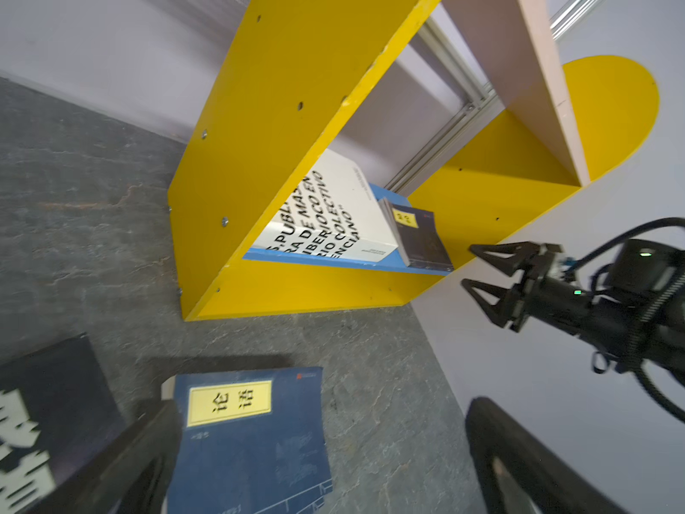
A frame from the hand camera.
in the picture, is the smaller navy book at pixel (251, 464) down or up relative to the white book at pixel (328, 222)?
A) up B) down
B)

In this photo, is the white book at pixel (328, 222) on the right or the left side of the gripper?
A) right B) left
A)

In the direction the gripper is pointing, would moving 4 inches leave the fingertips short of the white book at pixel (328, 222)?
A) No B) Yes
B)

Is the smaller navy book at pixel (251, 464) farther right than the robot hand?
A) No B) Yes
A)

